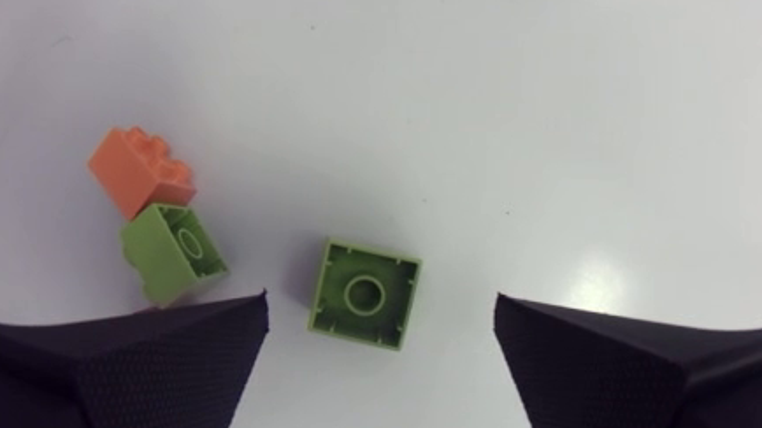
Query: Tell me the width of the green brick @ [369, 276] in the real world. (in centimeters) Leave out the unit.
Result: 3.1
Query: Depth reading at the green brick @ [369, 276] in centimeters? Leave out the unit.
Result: 13.1
